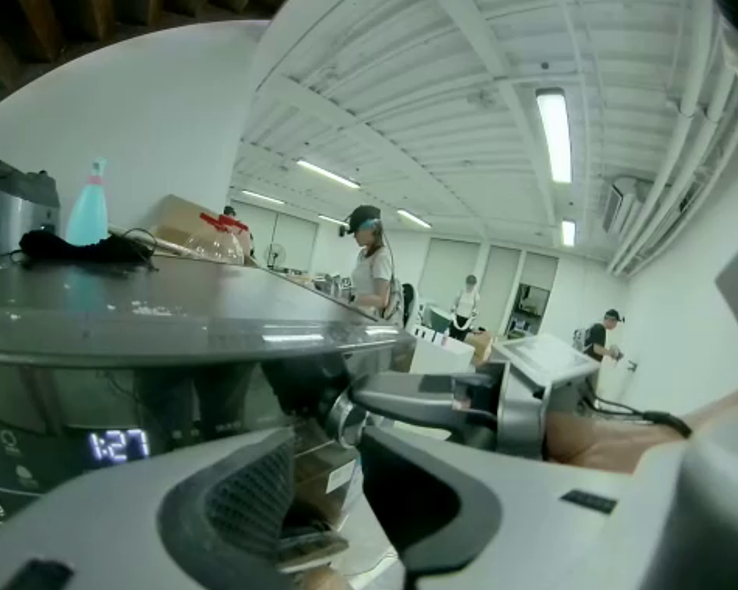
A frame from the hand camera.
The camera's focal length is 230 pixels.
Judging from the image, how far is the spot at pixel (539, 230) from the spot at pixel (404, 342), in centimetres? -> 529.4
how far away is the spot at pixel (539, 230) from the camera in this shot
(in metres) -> 4.166
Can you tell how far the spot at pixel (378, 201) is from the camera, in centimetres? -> 503.8
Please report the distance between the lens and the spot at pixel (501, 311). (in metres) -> 5.170
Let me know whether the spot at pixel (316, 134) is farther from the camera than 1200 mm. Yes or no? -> Yes.
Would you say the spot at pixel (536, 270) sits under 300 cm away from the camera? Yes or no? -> No.
